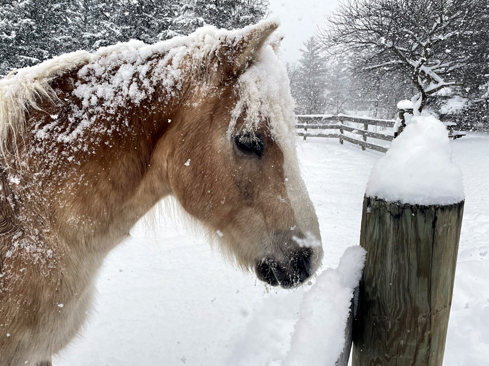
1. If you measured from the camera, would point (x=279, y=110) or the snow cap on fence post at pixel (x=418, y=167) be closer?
snow cap on fence post at pixel (x=418, y=167)
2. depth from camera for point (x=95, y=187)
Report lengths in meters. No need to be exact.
1.13
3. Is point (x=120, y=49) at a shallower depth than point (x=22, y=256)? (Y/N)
N
